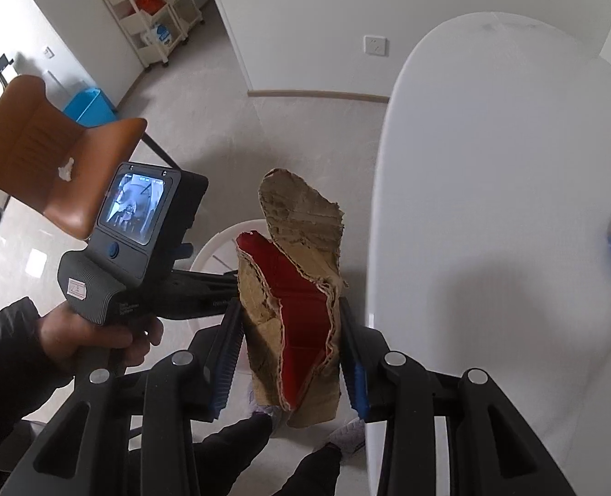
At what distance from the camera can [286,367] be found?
0.093 m

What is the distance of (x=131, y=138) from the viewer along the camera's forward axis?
728mm

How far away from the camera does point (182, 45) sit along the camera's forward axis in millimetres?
1651

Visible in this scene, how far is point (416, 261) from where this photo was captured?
0.654 ft

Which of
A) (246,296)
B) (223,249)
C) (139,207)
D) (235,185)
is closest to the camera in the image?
(246,296)

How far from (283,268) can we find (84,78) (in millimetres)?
2063

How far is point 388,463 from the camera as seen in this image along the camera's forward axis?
4.7cm

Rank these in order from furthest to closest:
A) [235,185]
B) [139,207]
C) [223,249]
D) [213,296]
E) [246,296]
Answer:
[235,185] → [223,249] → [213,296] → [139,207] → [246,296]

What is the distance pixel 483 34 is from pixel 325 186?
0.824m

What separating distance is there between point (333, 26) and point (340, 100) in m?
0.404

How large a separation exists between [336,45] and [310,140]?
0.438m

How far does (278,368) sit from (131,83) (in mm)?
2269

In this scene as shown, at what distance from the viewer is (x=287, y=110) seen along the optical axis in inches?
48.65

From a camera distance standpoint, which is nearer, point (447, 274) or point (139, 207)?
point (139, 207)

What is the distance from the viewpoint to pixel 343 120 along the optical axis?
1175 mm

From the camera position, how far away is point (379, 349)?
88 mm

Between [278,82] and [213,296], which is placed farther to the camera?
[278,82]

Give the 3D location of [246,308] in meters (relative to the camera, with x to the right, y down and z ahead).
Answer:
(-0.023, 0.024, 0.107)

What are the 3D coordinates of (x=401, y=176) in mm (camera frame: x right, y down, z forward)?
(81, -59, 223)

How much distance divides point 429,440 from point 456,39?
46.4cm

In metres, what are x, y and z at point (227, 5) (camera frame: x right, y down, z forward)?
(-0.293, -0.957, 0.779)

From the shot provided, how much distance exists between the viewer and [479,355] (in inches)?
6.72

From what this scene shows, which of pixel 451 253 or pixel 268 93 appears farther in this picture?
pixel 268 93
